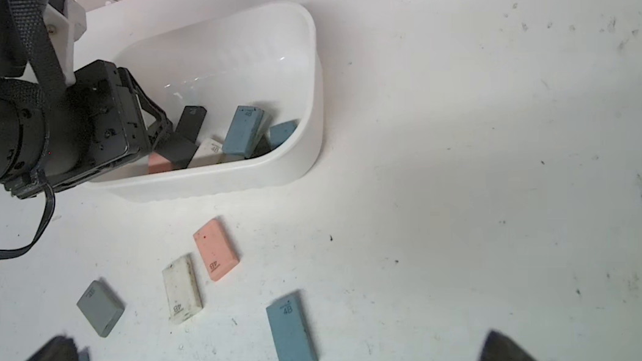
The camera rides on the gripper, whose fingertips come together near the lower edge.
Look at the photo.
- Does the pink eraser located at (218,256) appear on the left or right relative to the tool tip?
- left
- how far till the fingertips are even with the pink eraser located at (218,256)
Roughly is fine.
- roughly 0.20 m
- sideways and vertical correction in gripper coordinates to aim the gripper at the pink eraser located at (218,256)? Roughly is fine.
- left by 0.05 m / down by 0.16 m
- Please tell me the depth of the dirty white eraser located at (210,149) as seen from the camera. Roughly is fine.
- roughly 0.40 m
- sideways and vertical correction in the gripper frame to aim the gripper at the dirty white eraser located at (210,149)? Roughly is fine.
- left by 0.07 m / down by 0.11 m
